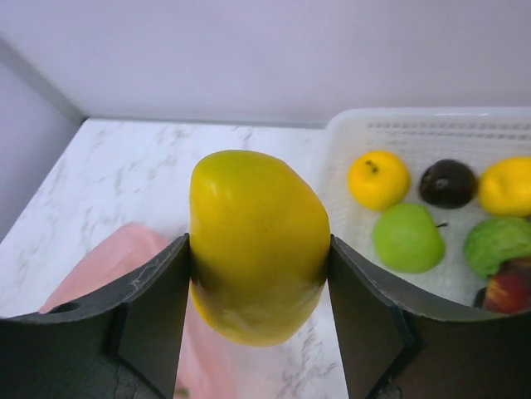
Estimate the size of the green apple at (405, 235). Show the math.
Physical size ≈ 8.4 cm
Edge pixels: (391, 207), (423, 272)
Size in the image = √((423 − 391)² + (272 − 207)²) = 72 px
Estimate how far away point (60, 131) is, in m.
0.825
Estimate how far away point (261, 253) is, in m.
0.119
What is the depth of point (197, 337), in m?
0.436
